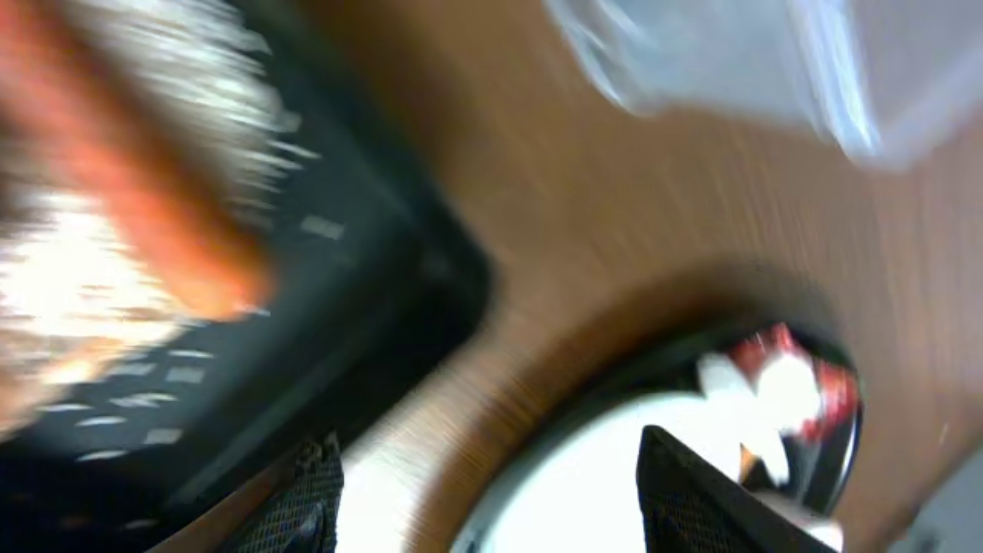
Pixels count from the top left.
Operator: In this photo, with respect to the black tray seen at (377, 307), does the carrot seen at (83, 117) appear left or right?
[A] right [B] left
Robot: [B] left
Operator: The carrot seen at (83, 117) is fixed in place. Closer to the camera or farther from it: which way does the black tray seen at (377, 307) have to go to reach it?
[A] farther [B] closer
Robot: [B] closer
Operator: The carrot seen at (83, 117) is the goal: which vertical direction on screen gets the black tray seen at (377, 307) there?
[A] up [B] down
Robot: [A] up
